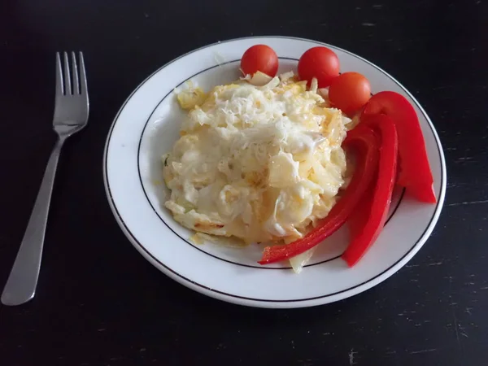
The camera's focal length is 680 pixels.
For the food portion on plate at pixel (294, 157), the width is 15.5cm.
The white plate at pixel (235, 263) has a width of 21.6cm.
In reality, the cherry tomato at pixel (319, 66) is 3.2cm wide.
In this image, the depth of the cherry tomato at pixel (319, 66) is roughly 52.5cm.
